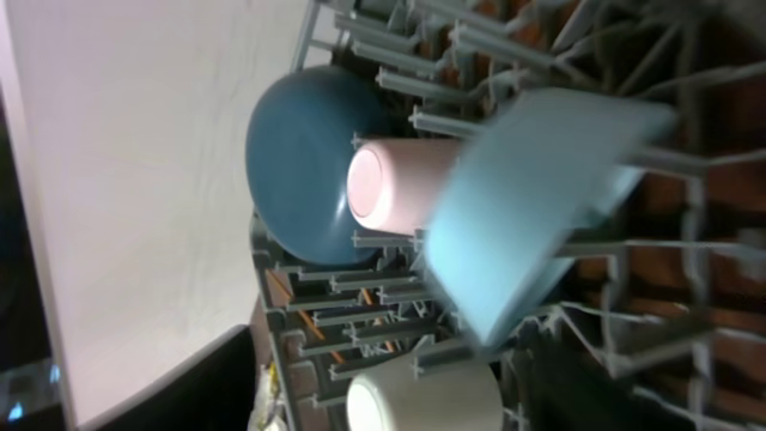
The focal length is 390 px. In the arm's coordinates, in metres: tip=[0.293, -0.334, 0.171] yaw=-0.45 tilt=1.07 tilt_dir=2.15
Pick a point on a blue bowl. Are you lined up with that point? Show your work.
Blue bowl: pixel (299, 168)
Spot straight below the gripper: (680, 294)
Offset right in the picture ≈ -0.247 m
Offset up in the picture ≈ 0.085 m
Picture right, in the arm's axes = (cos(yaw), sin(yaw)) = (cos(-0.45), sin(-0.45)) = (0.900, -0.435)
Picture up, in the arm's axes = (-sin(yaw), cos(yaw)) = (0.435, 0.900)
Move = offset right × picture right + offset up × picture up = -0.247 × (0.900, -0.435) + 0.085 × (0.435, 0.900) = (-0.185, 0.184) m
New position = tip + move = (0.293, -0.334) + (-0.185, 0.184) = (0.108, -0.150) m
Length of the move = √((-0.185)² + 0.184²) = 0.261 m
Lined up (within 0.02 m)? 0.261 ≥ 0.02, so no
